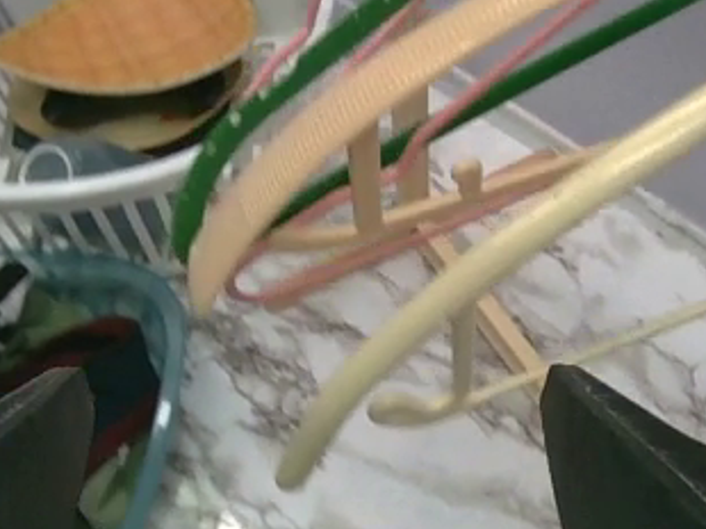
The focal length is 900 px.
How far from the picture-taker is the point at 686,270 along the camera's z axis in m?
0.706

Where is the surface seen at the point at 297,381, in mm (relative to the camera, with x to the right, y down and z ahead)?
(-42, 88, 671)

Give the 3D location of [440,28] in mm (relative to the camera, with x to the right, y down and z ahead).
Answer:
(21, -58, 219)

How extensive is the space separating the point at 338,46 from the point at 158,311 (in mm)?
390

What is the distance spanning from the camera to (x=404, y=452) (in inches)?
25.03

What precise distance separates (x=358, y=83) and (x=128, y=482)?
1.441 feet

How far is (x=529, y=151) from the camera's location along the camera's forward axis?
2.566 ft

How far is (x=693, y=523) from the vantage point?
84 mm

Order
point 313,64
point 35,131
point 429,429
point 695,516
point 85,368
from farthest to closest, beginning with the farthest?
point 35,131 → point 429,429 → point 85,368 → point 313,64 → point 695,516

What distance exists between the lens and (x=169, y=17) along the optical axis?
31.24 inches

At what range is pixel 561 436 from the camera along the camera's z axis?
0.139 m

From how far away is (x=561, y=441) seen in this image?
139 mm

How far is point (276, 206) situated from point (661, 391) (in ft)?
1.580

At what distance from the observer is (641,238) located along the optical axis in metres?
0.725

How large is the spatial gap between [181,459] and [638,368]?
34.2 centimetres

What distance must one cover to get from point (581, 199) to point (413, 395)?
50.0 centimetres

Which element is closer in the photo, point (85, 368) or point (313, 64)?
point (313, 64)

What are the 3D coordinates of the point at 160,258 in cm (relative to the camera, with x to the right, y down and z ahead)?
(-14.7, -0.4, 68.3)

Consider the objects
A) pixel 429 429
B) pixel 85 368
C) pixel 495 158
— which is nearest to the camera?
pixel 85 368

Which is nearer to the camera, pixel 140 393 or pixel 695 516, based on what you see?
pixel 695 516

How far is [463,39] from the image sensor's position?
0.709 ft

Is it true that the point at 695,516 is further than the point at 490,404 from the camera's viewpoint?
No

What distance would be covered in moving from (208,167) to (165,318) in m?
0.343
